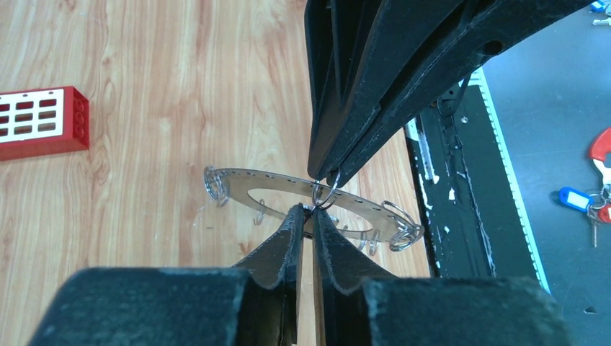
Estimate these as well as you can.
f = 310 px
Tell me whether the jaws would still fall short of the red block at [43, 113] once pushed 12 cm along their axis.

yes

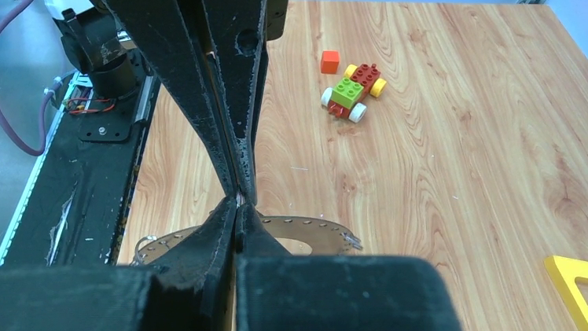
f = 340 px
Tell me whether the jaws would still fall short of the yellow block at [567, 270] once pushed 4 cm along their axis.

yes

